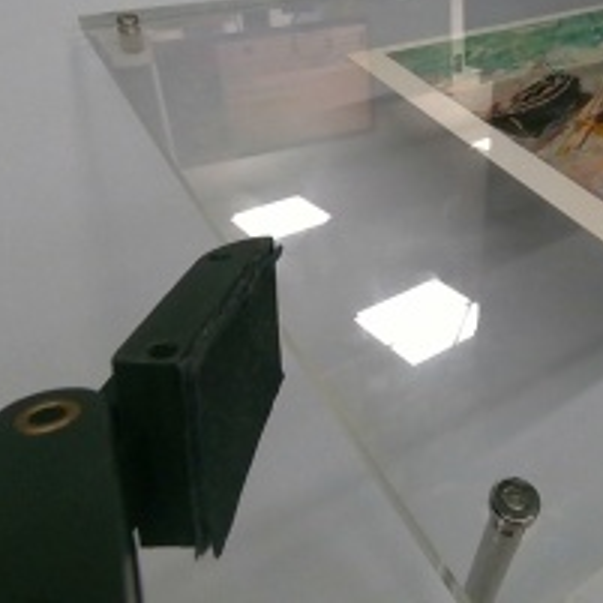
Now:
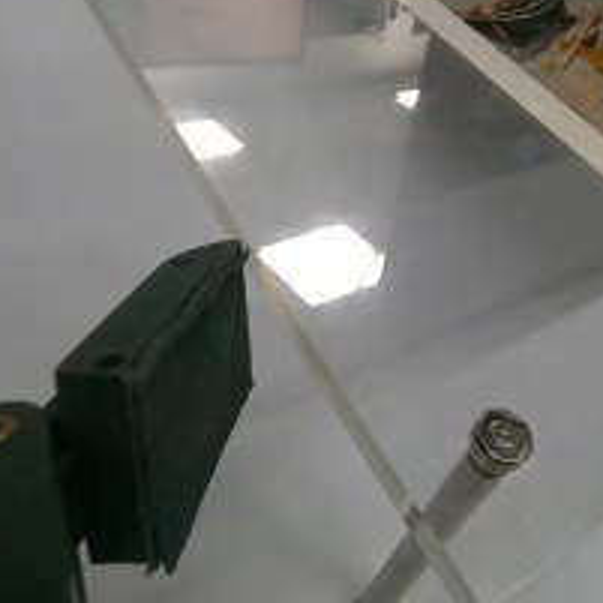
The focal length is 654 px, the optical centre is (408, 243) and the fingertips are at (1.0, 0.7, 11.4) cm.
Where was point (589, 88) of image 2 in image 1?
[602, 164]
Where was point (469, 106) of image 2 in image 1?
[488, 202]
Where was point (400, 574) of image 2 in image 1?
out of view
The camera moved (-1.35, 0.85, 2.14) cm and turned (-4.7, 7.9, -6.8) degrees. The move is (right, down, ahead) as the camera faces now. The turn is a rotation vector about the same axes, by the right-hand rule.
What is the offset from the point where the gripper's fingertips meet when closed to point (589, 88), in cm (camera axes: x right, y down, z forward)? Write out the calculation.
Match in image 1: (602, 164)
Lens distortion: small
Corrected for the turn = (602, 164) rotated by (4.7, -7.9, 6.8) degrees = (520, 130)
Parallax in x = 520 - 589 = -69 px
Pixels from centre = 520 - 408 = 112 px
Depth = (focal length × move right - pixels from centre × move ahead) / parallax = (654 × (-1.35) - 112 × 2.14) / (-69) = (-882.9 - 239.68) / (-69) = -1122.58 / (-69) = 16.3 cm
Right of the camera = (x - centre x) × depth / focal length = (589 - 408) × 16.3 / 654 = 4.5 cm
Down from the camera = (y - centre y) × depth / focal length = (88 - 243) × 16.3 / 654 = -3.9 cm
From the fingertips = (right, down, depth) - fingertips = (4.5, -3.9, 16.3) - (1.0, 0.7, 11.4) = (3.5, -4.6, 4.9) cm
If I closed now, would that point be between the fingertips? no
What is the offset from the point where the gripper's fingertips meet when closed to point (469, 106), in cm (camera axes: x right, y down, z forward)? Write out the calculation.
Match in image 1: (488, 202)
Lens distortion: small
Corrected for the turn = (488, 202) rotated by (4.7, -7.9, 6.8) degrees = (405, 153)
Parallax in x = 405 - 469 = -64 px
Pixels from centre = 405 - 408 = -3 px
Depth = (focal length × move right - pixels from centre × move ahead) / parallax = (654 × (-1.35) - (-3) × 2.14) / (-64) = (-882.9 - (-6.42)) / (-64) = -876.48 / (-64) = 13.7 cm
Right of the camera = (x - centre x) × depth / focal length = (469 - 408) × 13.7 / 654 = 1.3 cm
Down from the camera = (y - centre y) × depth / focal length = (106 - 243) × 13.7 / 654 = -2.9 cm
From the fingertips = (right, down, depth) - fingertips = (1.3, -2.9, 13.7) - (1.0, 0.7, 11.4) = (0.3, -3.6, 2.3) cm
If I closed now, would that point be between the fingertips? no
